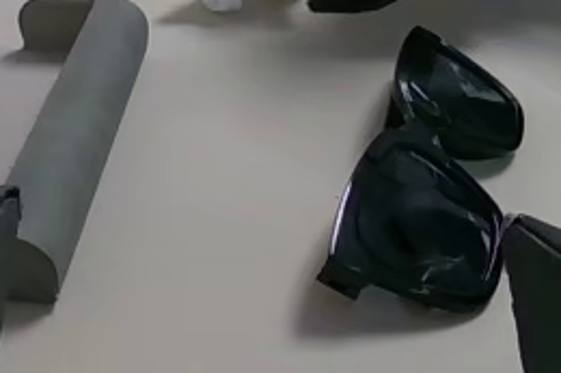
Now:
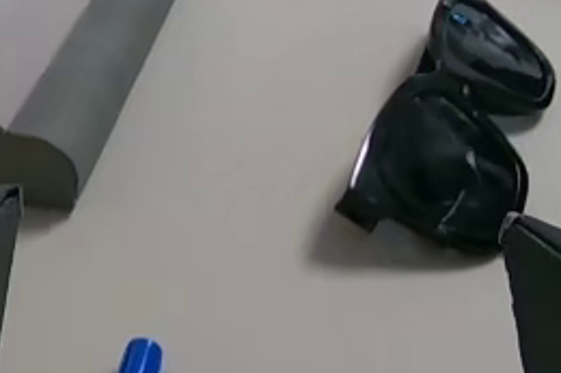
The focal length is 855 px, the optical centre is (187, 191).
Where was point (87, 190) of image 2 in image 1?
[67, 282]
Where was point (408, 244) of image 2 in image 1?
[393, 308]
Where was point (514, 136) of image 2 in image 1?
[487, 182]
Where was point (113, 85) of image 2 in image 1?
[84, 169]
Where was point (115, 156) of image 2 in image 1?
[92, 241]
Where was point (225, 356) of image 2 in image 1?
out of view
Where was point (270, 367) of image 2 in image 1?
out of view
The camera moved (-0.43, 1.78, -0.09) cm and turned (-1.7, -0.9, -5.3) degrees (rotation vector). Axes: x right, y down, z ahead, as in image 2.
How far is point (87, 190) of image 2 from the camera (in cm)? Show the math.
Match in image 1: (67, 282)
Lens distortion: small
With the camera's turn undone = (67, 282) rotated by (1.7, 0.9, 5.3) degrees = (74, 245)
Shift in y = 245 - 190 = 55 px
Pixels from centre = 245 - 191 = 54 px
Depth = (focal length * move down - pixels from centre * move ahead) / shift = (855 * 1.78 - 54 * (-0.09)) / 55 = (1521.9 - (-4.86)) / 55 = 1526.76 / 55 = 27.8 cm
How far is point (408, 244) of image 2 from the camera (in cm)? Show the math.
Match in image 1: (393, 308)
Lens distortion: small
With the camera's turn undone = (393, 308) rotated by (1.7, 0.9, 5.3) degrees = (396, 302)
Shift in y = 302 - 244 = 58 px
Pixels from centre = 302 - 191 = 111 px
Depth = (focal length * move down - pixels from centre * move ahead) / shift = (855 * 1.78 - 111 * (-0.09)) / 58 = (1521.9 - (-9.99)) / 58 = 1531.89 / 58 = 26.4 cm
